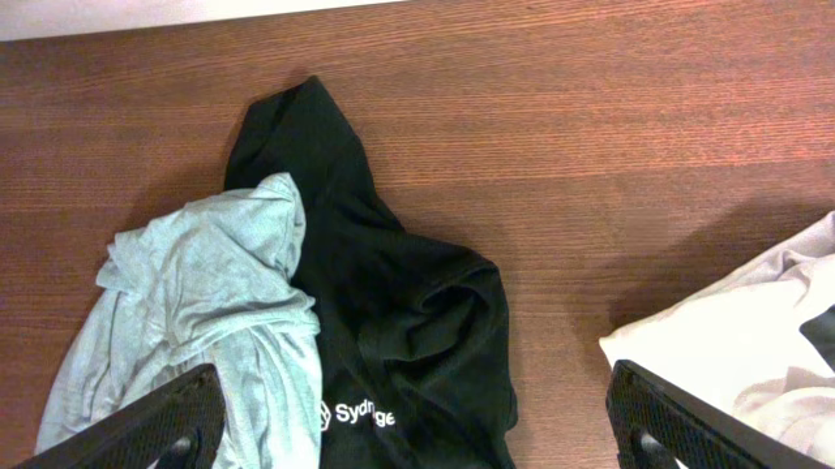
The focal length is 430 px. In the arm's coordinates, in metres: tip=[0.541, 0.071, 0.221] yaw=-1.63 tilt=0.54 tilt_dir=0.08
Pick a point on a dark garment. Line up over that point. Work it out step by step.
Dark garment: pixel (419, 409)
Spot straight below the gripper: (440, 308)
Offset right in the image: about -0.014 m
Offset up in the image: about -0.071 m
Image right, in the arm's axes = (cos(yaw), sin(yaw)) = (cos(-1.63), sin(-1.63)) = (-0.059, -0.998)
Image up, in the arm's axes = (-sin(yaw), cos(yaw)) = (0.998, -0.059)
Move = offset right * image right + offset up * image up = -0.014 * (-0.059, -0.998) + (-0.071) * (0.998, -0.059) = (-0.070, 0.018) m
Target = tip + move = (0.541, 0.071) + (-0.070, 0.018) = (0.471, 0.089) m
Length of the move = sqrt((-0.070)^2 + 0.018^2) = 0.072 m
Already lined up (within 0.02 m)? 0.072 >= 0.02, so no
